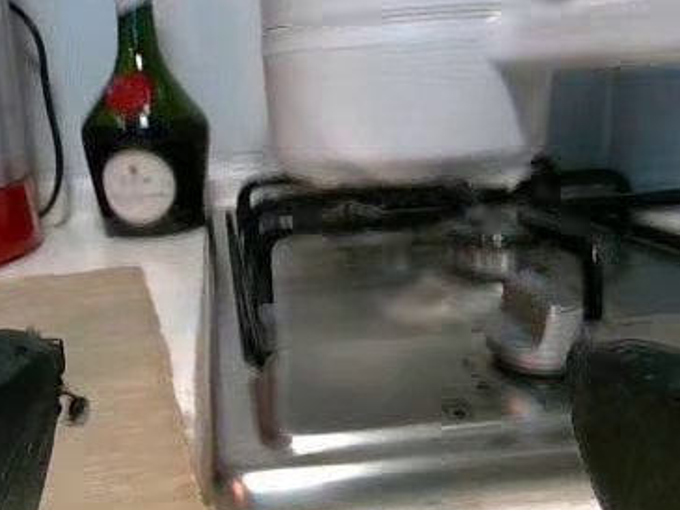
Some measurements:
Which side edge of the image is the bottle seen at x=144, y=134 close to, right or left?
Left
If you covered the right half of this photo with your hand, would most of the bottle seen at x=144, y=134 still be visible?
Yes
